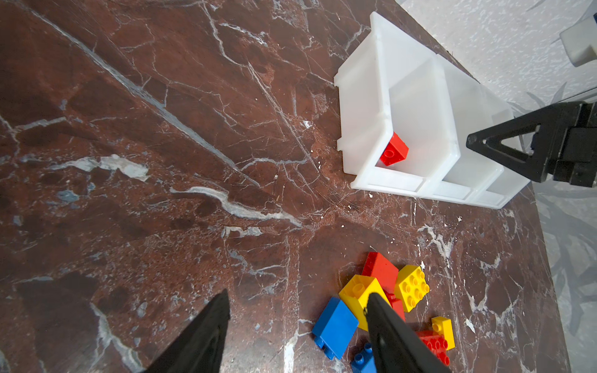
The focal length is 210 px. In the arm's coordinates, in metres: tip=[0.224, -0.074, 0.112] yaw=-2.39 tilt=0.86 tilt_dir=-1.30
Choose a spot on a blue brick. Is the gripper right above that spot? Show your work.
Blue brick: pixel (334, 328)
Where the gripper would land: (237, 278)
Error right in the image ~ 0.092 m
Error up in the image ~ -0.046 m
Image right, in the arm's axes = (cos(yaw), sin(yaw)) = (cos(-2.39), sin(-2.39)) = (-0.731, -0.683)
Image up, in the arm's axes = (-sin(yaw), cos(yaw)) = (0.683, -0.731)
Move = error right * image right + error up * image up = 0.092 * (-0.731, -0.683) + (-0.046) * (0.683, -0.731) = (-0.099, -0.029) m
Target = tip + move = (0.224, -0.074) + (-0.099, -0.029) = (0.125, -0.103) m
Distance to move = sqrt((-0.099)**2 + (-0.029)**2) = 0.103 m
Lined up (within 0.02 m)? 0.103 >= 0.02, so no
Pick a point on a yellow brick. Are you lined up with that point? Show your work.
Yellow brick: pixel (411, 289)
Where the gripper would land: (237, 278)
Error right in the image ~ 0.205 m
Error up in the image ~ -0.023 m
Image right, in the arm's axes = (cos(yaw), sin(yaw)) = (cos(-2.39), sin(-2.39)) = (-0.731, -0.683)
Image up, in the arm's axes = (-sin(yaw), cos(yaw)) = (0.683, -0.731)
Move = error right * image right + error up * image up = 0.205 * (-0.731, -0.683) + (-0.023) * (0.683, -0.731) = (-0.166, -0.123) m
Target = tip + move = (0.224, -0.074) + (-0.166, -0.123) = (0.058, -0.197) m
Distance to move = sqrt((-0.166)**2 + (-0.123)**2) = 0.207 m
Lined up (within 0.02 m)? 0.207 >= 0.02, so no
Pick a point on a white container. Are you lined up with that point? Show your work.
White container: pixel (407, 94)
Where the gripper would land: (237, 278)
Error right in the image ~ 0.224 m
Error up in the image ~ 0.228 m
Image right, in the arm's axes = (cos(yaw), sin(yaw)) = (cos(-2.39), sin(-2.39)) = (-0.731, -0.683)
Image up, in the arm's axes = (-sin(yaw), cos(yaw)) = (0.683, -0.731)
Move = error right * image right + error up * image up = 0.224 * (-0.731, -0.683) + 0.228 * (0.683, -0.731) = (-0.008, -0.320) m
Target = tip + move = (0.224, -0.074) + (-0.008, -0.320) = (0.216, -0.394) m
Distance to move = sqrt((-0.008)**2 + (-0.320)**2) = 0.320 m
Lined up (within 0.02 m)? 0.320 >= 0.02, so no
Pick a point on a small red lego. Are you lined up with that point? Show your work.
Small red lego: pixel (395, 154)
Where the gripper would land: (237, 278)
Error right in the image ~ 0.196 m
Error up in the image ~ 0.138 m
Image right, in the arm's axes = (cos(yaw), sin(yaw)) = (cos(-2.39), sin(-2.39)) = (-0.731, -0.683)
Image up, in the arm's axes = (-sin(yaw), cos(yaw)) = (0.683, -0.731)
Move = error right * image right + error up * image up = 0.196 * (-0.731, -0.683) + 0.138 * (0.683, -0.731) = (-0.049, -0.235) m
Target = tip + move = (0.224, -0.074) + (-0.049, -0.235) = (0.175, -0.309) m
Distance to move = sqrt((-0.049)**2 + (-0.235)**2) = 0.240 m
Lined up (within 0.02 m)? 0.240 >= 0.02, so no
